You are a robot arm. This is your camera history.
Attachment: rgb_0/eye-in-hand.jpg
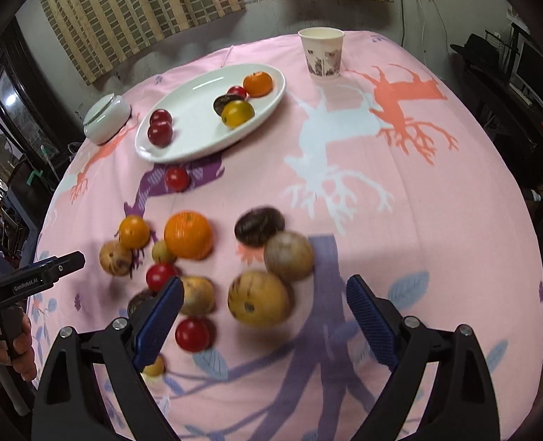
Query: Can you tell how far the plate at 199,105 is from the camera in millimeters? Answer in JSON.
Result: {"answer_mm": 332}
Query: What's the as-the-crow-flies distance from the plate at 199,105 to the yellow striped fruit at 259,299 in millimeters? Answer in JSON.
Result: {"answer_mm": 343}
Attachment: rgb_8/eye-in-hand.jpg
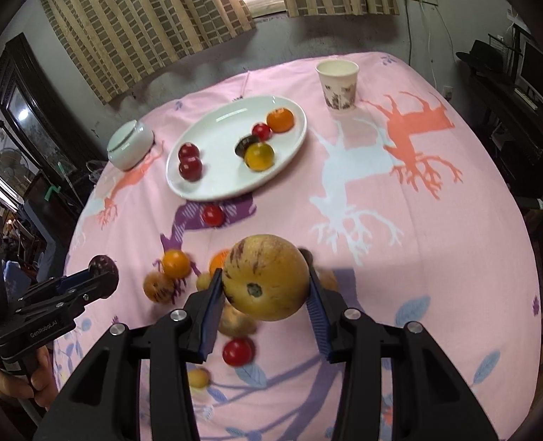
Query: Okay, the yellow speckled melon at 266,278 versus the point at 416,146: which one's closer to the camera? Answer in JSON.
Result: {"answer": "yellow speckled melon at 266,278"}
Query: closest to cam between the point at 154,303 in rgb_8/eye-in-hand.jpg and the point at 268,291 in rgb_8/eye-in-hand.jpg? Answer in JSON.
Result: {"answer": "point at 268,291 in rgb_8/eye-in-hand.jpg"}
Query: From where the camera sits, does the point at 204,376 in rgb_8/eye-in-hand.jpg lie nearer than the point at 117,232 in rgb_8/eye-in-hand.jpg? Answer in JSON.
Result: {"answer": true}
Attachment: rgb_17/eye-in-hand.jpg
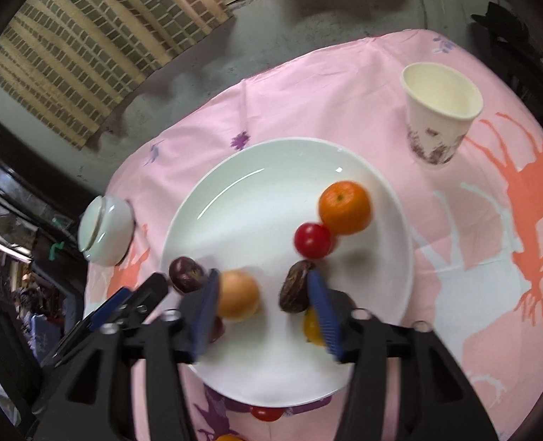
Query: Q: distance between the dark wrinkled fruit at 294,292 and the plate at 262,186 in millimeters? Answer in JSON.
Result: {"answer_mm": 127}
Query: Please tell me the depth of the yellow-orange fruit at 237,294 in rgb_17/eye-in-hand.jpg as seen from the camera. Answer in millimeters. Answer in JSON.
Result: {"answer_mm": 170}
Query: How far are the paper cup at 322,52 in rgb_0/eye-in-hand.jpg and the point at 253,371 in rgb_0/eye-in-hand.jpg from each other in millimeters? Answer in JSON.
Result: {"answer_mm": 397}
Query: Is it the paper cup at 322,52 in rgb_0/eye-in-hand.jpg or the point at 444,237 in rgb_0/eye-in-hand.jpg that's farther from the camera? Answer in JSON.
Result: {"answer": "paper cup at 322,52 in rgb_0/eye-in-hand.jpg"}
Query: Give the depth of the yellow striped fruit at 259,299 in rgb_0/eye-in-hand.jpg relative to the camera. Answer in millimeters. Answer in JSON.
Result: {"answer_mm": 143}
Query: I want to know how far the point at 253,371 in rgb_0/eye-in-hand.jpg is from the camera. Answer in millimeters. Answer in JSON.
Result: {"answer_mm": 146}
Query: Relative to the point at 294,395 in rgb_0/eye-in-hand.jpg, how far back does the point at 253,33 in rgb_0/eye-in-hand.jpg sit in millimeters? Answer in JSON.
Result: {"answer_mm": 583}
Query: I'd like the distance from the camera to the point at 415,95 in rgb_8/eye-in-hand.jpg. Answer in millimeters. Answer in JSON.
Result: {"answer_mm": 293}
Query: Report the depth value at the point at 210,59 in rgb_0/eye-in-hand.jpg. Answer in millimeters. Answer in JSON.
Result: {"answer_mm": 437}
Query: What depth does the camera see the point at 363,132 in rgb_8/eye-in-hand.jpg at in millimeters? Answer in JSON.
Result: {"answer_mm": 294}
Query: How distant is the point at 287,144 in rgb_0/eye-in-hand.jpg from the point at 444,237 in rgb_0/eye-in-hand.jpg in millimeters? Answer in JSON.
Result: {"answer_mm": 197}
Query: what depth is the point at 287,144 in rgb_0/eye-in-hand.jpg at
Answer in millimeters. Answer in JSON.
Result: {"answer_mm": 245}
